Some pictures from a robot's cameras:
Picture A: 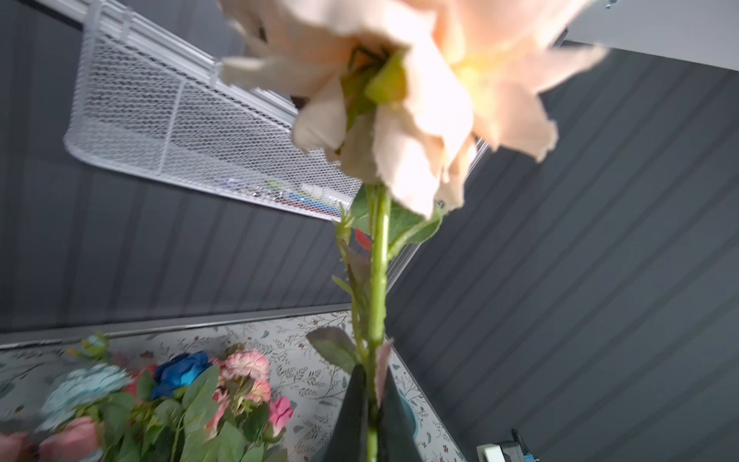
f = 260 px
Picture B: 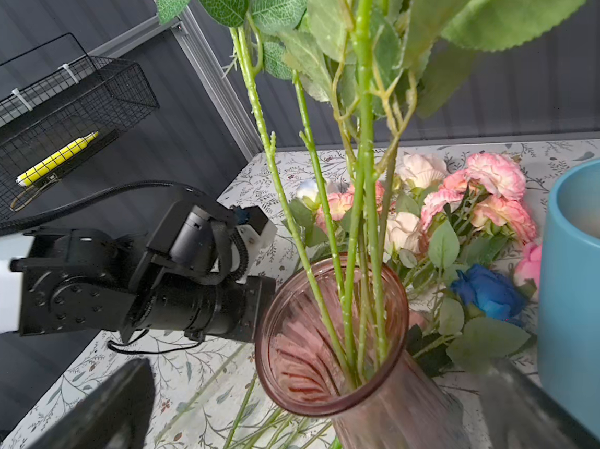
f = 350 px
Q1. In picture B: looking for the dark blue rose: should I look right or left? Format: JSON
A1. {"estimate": "right"}

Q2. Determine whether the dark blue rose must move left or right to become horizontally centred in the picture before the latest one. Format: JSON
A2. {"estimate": "right"}

